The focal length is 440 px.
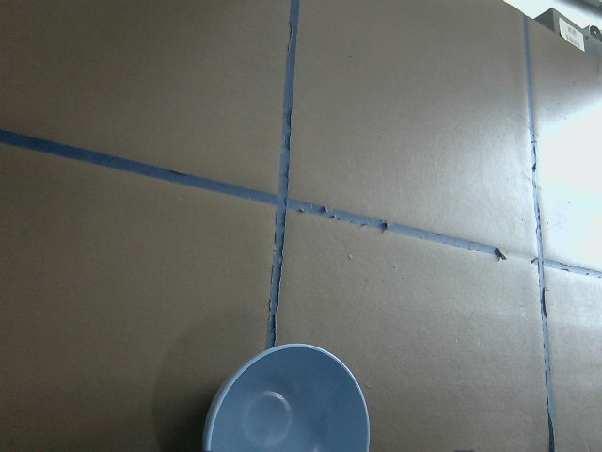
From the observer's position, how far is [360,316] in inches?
17.07

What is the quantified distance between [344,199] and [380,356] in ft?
0.532

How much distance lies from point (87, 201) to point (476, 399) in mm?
444

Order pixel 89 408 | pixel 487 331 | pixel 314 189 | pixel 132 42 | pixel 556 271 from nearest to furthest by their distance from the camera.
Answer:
1. pixel 89 408
2. pixel 132 42
3. pixel 314 189
4. pixel 487 331
5. pixel 556 271

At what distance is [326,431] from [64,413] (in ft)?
0.656

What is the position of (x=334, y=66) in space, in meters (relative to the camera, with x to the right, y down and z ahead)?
(0.036, -0.177, 0.478)

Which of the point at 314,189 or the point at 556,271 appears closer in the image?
the point at 314,189

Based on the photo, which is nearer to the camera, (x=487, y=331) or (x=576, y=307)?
(x=487, y=331)

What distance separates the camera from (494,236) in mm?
555

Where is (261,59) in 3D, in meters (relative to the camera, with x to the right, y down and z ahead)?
(-0.039, -0.167, 0.433)

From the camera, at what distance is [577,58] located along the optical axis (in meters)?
0.751

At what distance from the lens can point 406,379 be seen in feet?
1.464

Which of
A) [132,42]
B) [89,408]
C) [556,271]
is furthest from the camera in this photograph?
[556,271]

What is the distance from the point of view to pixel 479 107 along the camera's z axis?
58.9cm

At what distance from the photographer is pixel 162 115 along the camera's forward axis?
1.225ft

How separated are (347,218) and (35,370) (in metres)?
0.294

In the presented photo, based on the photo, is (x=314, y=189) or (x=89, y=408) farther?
(x=314, y=189)

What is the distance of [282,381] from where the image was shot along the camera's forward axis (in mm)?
360

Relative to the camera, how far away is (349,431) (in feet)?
1.174

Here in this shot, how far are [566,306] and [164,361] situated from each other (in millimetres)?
541

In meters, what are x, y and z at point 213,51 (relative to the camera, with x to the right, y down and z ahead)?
(-0.082, -0.165, 0.408)

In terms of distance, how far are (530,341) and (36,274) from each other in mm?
545

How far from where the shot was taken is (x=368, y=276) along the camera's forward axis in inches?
17.60
